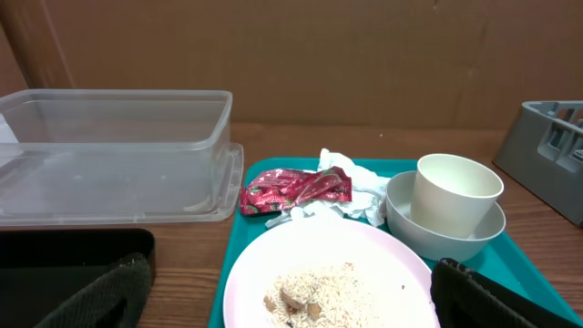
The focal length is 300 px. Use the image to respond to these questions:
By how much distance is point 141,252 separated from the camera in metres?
0.29

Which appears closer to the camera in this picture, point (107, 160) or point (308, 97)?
point (107, 160)

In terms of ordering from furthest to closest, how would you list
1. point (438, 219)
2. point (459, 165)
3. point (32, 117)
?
point (32, 117), point (459, 165), point (438, 219)

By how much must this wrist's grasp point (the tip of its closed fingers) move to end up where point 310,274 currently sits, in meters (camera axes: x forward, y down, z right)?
(0.183, 0.070, 0.017)

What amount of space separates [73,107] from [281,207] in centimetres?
37.3

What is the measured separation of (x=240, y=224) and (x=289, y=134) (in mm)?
271

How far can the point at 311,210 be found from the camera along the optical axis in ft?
1.11

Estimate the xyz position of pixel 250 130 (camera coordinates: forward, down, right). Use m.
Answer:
(0.581, -0.067, -0.082)

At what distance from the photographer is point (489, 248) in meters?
0.32

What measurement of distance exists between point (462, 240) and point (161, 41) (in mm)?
565

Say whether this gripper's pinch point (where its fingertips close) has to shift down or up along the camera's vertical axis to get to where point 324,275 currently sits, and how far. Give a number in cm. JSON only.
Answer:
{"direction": "down", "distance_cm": 7.1}

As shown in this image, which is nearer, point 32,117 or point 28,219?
point 28,219

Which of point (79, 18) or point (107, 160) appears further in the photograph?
point (79, 18)

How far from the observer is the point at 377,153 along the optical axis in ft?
1.67

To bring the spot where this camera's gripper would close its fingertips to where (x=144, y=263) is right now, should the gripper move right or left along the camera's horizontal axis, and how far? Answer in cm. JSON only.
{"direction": "left", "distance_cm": 4.5}

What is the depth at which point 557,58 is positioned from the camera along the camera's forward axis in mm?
547

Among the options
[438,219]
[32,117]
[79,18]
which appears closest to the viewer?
[438,219]

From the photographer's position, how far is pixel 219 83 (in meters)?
0.58

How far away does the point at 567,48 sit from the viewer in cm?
53.8

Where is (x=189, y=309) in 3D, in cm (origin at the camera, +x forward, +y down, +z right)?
(25.8, 12.7, -9.0)

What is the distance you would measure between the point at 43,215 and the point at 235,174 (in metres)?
0.23

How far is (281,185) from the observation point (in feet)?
1.17

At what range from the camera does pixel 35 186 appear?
0.32 m

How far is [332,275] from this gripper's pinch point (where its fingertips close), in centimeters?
20.2

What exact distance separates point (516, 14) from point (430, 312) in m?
0.54

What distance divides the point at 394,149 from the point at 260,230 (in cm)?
30.3

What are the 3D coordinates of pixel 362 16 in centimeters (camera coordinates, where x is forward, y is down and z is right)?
(50.7, -25.6, 12.0)
